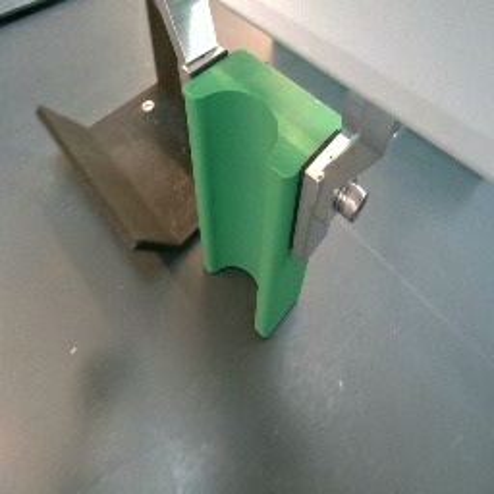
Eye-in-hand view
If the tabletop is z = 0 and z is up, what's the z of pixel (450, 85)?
Approx. 143 mm
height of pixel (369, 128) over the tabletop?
Approx. 119 mm
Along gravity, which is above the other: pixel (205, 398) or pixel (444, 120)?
Pixel (444, 120)
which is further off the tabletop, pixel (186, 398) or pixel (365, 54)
Pixel (365, 54)
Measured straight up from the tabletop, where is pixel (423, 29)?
Approx. 148 mm
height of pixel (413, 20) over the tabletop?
Approx. 148 mm
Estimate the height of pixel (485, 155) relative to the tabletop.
Approx. 137 mm
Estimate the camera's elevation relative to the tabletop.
Approx. 179 mm
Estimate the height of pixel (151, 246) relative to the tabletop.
Approx. 26 mm
